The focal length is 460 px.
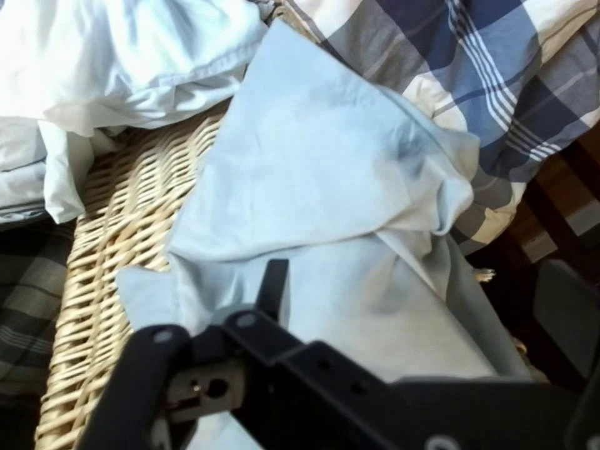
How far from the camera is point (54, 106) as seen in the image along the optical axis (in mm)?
382

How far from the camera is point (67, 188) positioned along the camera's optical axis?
0.468 m

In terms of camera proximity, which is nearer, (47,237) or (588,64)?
(588,64)

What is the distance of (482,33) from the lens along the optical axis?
553 millimetres

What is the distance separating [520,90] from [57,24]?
52.8cm

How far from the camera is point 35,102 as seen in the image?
1.249ft

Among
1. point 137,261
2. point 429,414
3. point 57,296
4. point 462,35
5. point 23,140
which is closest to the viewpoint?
point 429,414

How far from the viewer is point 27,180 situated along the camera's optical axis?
51.3cm

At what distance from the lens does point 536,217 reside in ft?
2.784

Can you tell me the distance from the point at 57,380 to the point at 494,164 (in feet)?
2.049

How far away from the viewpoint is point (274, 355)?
9.8cm

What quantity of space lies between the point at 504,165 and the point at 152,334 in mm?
734

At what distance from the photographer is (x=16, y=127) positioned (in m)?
0.479

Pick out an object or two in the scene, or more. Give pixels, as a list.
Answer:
- gray pillow case (320, 162)

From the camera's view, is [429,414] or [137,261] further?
[137,261]

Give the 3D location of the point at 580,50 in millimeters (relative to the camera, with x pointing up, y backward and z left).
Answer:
(237, -606, -381)

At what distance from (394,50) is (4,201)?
489 millimetres

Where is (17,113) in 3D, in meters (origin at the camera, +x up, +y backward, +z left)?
(0.090, -0.383, 0.227)
